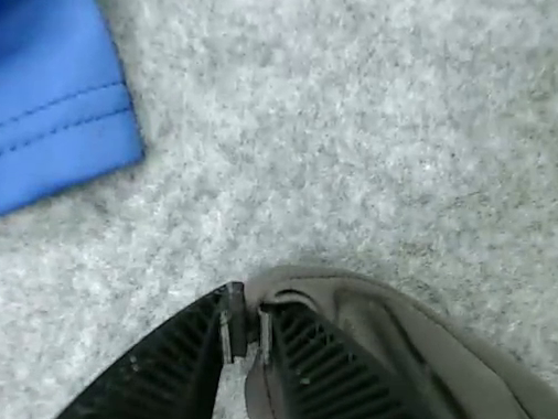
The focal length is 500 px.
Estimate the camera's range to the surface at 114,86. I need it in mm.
The camera is 129 millimeters from the surface at 114,86.
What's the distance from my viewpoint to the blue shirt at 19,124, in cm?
Close to 12.8 centimeters.
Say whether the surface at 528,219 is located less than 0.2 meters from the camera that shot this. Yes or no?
Yes
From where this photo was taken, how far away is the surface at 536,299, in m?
0.142 meters.
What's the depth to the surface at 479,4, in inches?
Maybe 5.2 inches.
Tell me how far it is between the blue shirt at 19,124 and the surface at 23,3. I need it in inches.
1.2 inches or so.
